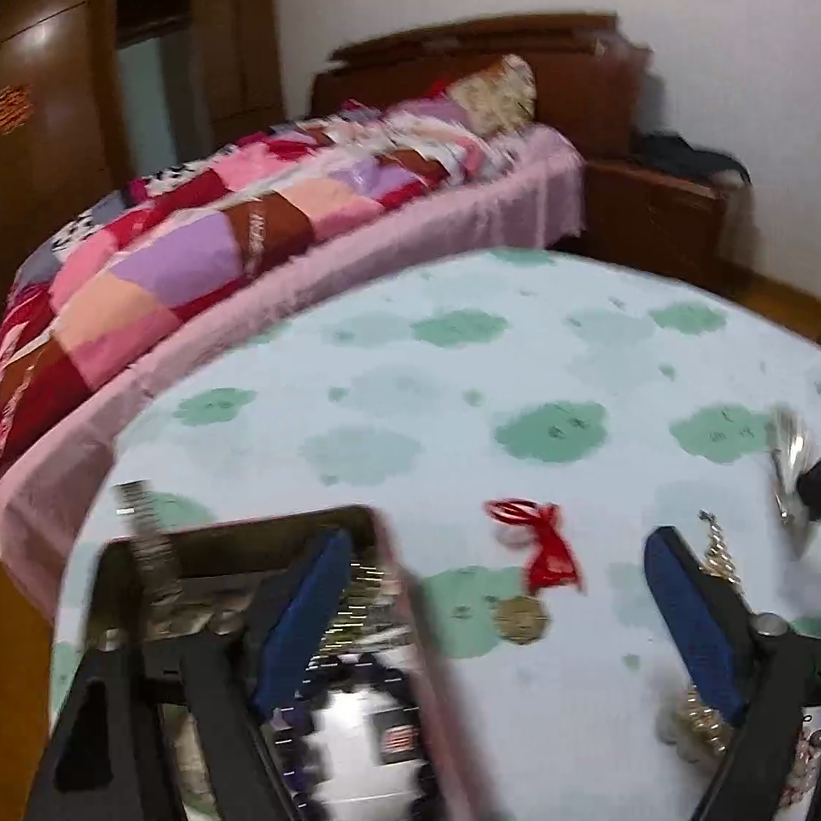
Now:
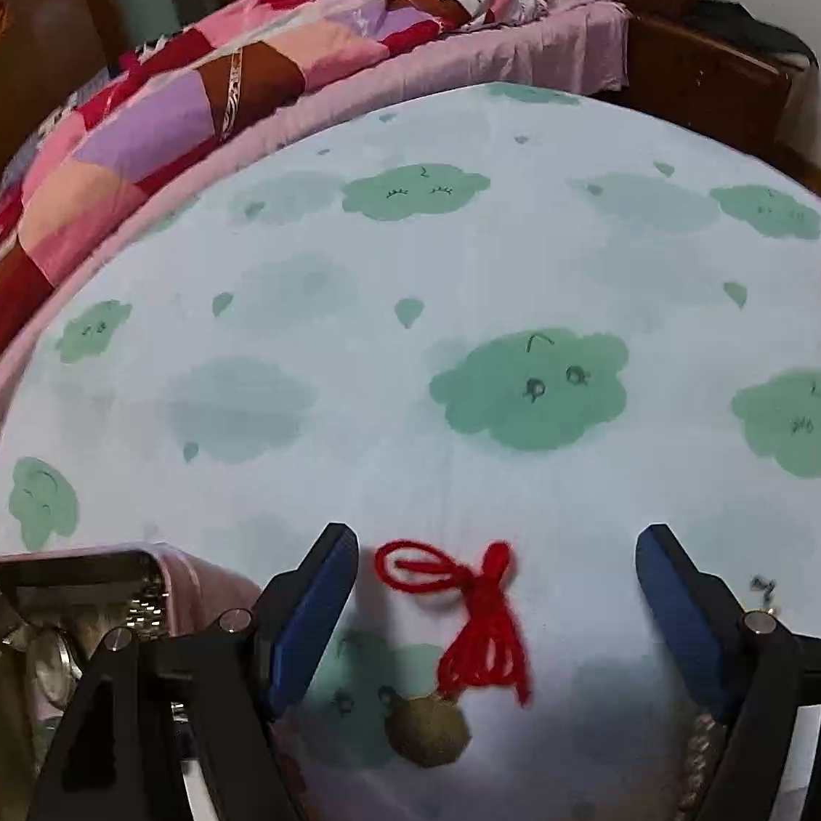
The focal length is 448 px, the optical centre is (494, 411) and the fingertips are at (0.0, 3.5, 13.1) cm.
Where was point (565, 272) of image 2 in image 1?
[564, 371]
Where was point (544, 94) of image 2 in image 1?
[532, 257]
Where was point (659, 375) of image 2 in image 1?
[625, 420]
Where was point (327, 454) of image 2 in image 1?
[434, 475]
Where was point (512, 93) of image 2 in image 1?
[512, 259]
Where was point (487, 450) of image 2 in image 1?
[534, 465]
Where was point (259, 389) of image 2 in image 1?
[378, 443]
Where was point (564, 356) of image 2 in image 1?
[568, 414]
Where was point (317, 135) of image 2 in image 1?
[369, 286]
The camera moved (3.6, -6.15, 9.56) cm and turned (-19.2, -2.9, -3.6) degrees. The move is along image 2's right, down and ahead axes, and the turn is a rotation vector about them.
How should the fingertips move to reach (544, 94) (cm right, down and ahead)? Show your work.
Same point in image 1: (532, 257)
Lens distortion: too large to triangulate
Depth: about 23.2 cm
Right of the camera: about 3.2 cm
Down from the camera: about -20.2 cm
Offset = (right, down, depth) - fingertips = (3.2, -20.2, 23.2) - (0.0, 3.5, 13.1) = (3.2, -23.7, 10.1) cm
Would the fingertips close on that exact spot? no
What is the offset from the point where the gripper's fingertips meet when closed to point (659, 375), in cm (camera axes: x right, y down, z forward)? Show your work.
Same point in image 1: (625, 420)
Lens distortion: small
Without the rotation = (625, 420) rotated by (19.2, 2.9, 3.6) degrees = (661, 274)
Parallax in y = 274 - 375 = -101 px
Pixels from centre = 274 - 411 = -137 px
Depth = (focal length * move down - pixels from centre * move ahead) / parallax = (448 * (-6.15) - (-137) * 9.56) / (-101) = (-2755.2 - (-1309.72)) / (-101) = -1445.48 / (-101) = 14.3 cm
Right of the camera: about 5.6 cm
Down from the camera: about -1.2 cm
Offset = (right, down, depth) - fingertips = (5.6, -1.2, 14.3) - (0.0, 3.5, 13.1) = (5.6, -4.7, 1.2) cm
Would the fingertips close on that exact spot? no
